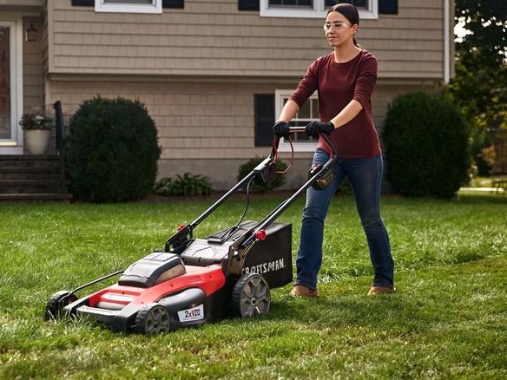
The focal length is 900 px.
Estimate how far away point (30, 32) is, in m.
15.852
